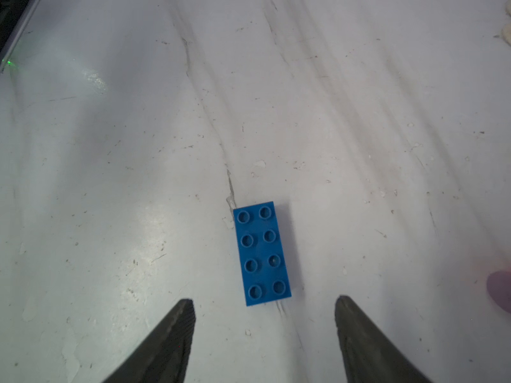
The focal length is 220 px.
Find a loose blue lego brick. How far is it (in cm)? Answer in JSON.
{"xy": [263, 254], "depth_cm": 15.5}
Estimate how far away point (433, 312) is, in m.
0.16
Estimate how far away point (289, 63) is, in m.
0.22
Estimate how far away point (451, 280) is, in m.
0.16
